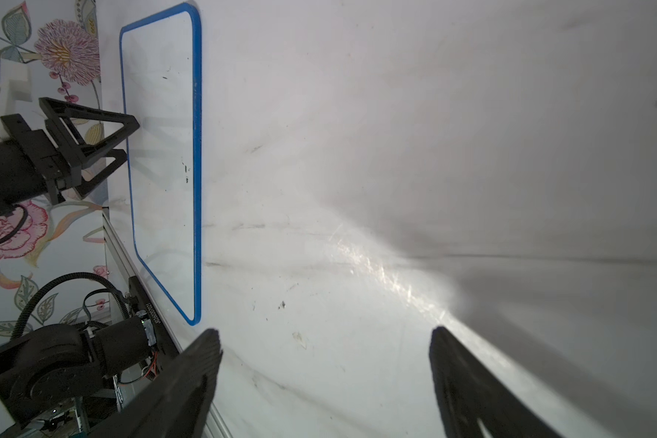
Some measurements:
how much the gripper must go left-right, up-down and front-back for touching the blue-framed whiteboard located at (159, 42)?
left: 0.171 m, then up: 0.116 m, then forward: 0.234 m

